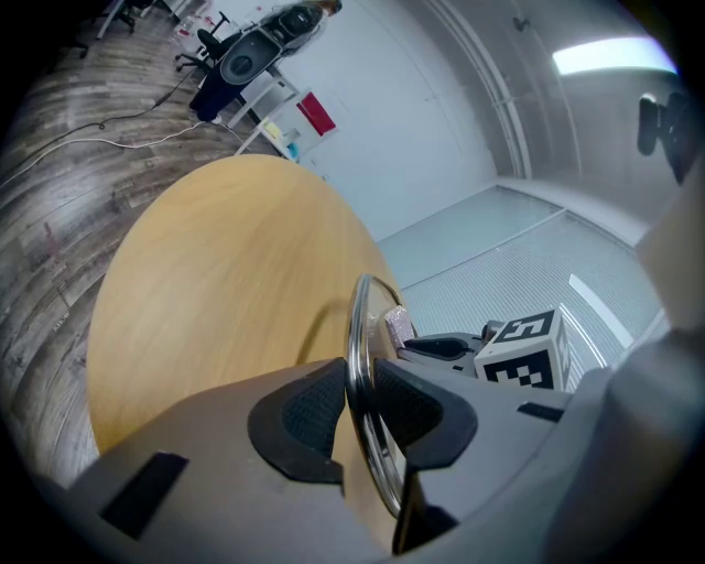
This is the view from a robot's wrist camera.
From the camera, how far is point <479, 292>, in metres? -> 0.91
What depth does the camera see point <432, 259> at, in metres? -> 1.39
Give me the depth of point <472, 227>. (Unit: metres) -> 1.39
From point <213, 331>, how far is point <339, 141>, in metres? -> 2.36
Point <467, 218> — depth, in metres? -> 1.54
